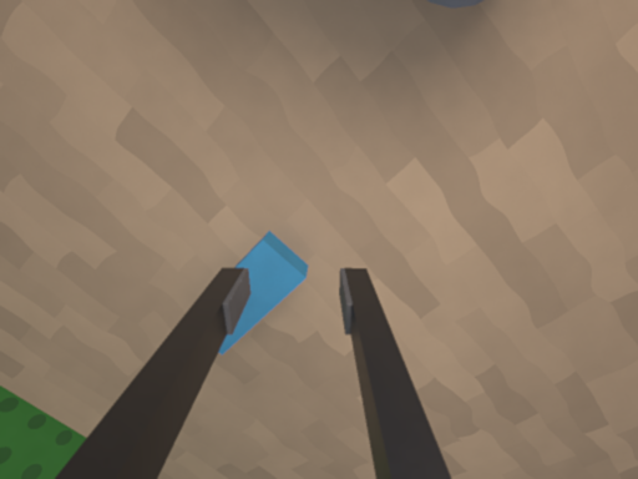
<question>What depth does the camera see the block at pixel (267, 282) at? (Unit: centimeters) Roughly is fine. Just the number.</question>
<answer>16</answer>
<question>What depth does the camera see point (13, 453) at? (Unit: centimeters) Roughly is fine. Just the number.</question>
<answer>37</answer>
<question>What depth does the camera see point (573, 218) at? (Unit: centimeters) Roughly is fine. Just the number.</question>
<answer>16</answer>
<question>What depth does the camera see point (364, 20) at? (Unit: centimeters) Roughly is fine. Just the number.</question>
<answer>13</answer>
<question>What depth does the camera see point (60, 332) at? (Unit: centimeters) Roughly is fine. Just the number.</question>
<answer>20</answer>
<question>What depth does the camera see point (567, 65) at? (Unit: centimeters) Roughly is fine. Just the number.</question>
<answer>13</answer>
